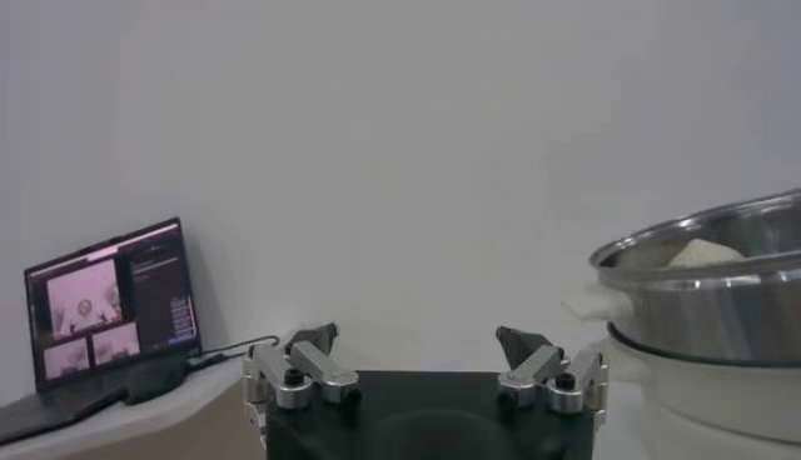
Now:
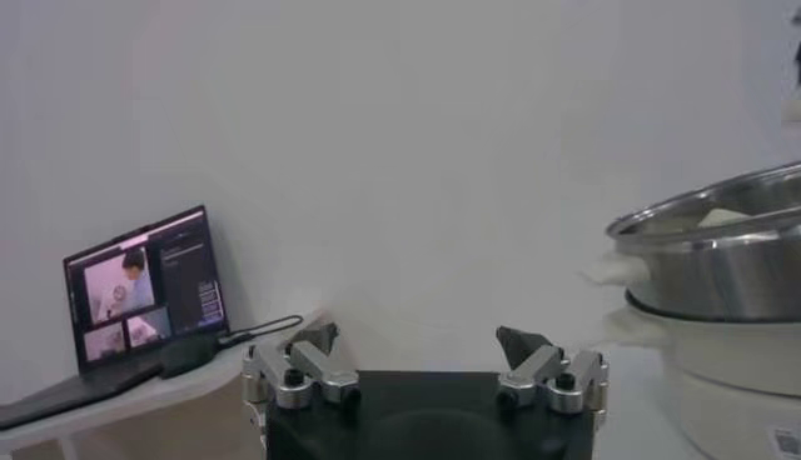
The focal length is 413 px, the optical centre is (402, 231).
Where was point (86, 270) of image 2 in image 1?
[49, 282]
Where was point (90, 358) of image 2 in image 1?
[50, 376]
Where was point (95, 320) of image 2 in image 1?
[57, 335]
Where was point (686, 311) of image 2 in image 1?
[669, 349]
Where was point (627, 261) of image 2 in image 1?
[611, 295]
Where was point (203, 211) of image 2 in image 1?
[178, 224]
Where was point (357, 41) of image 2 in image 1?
[342, 56]
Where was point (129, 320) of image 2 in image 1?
[94, 336]
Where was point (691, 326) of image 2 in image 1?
[674, 365]
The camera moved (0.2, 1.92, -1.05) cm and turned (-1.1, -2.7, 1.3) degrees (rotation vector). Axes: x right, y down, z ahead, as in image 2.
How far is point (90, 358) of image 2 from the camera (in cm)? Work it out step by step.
In image 1: (50, 376)
Lens distortion: small
Corrected for the turn = (50, 376) rotated by (1.1, 2.7, -1.3) degrees = (88, 369)
Shift in y = 369 - 358 = 11 px
Pixels from centre = 369 - 231 = 138 px
Depth = (focal length × move down - pixels from centre × move ahead) / shift = (413 × 1.92 - 138 × (-1.05)) / 11 = (792.96 - (-144.9)) / 11 = 937.86 / 11 = 85.3 cm
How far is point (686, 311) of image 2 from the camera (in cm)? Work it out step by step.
In image 1: (669, 349)
Lens distortion: small
Corrected for the turn = (669, 349) rotated by (1.1, 2.7, -1.3) degrees = (699, 338)
Shift in y = 338 - 311 = 27 px
Pixels from centre = 338 - 231 = 107 px
Depth = (focal length × move down - pixels from centre × move ahead) / shift = (413 × 1.92 - 107 × (-1.05)) / 27 = (792.96 - (-112.35)) / 27 = 905.31 / 27 = 33.5 cm
